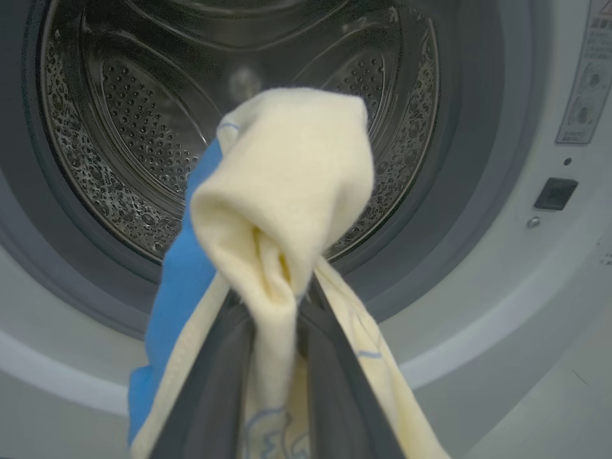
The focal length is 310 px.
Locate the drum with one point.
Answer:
(134, 127)

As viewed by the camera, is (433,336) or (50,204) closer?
(50,204)

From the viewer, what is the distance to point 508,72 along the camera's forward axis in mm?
164

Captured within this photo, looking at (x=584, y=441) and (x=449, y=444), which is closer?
(x=449, y=444)

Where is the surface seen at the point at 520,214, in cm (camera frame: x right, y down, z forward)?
(14.4, -1.0, 22.4)

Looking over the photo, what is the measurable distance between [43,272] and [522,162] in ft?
1.010

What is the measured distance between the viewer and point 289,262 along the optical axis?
80 millimetres

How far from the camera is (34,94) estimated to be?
0.574 feet

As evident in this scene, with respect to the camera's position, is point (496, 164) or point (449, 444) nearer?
point (496, 164)

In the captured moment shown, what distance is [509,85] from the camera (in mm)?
168

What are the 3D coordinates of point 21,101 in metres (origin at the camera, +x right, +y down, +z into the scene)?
(-0.168, -0.076, 0.165)

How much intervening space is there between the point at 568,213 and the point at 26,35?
0.354 m

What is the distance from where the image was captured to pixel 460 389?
1.025 feet

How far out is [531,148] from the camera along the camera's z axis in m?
0.196

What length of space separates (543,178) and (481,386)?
0.210 meters

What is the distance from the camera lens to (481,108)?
18.6 cm

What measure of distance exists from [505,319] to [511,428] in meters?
0.473

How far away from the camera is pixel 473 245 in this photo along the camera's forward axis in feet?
0.762
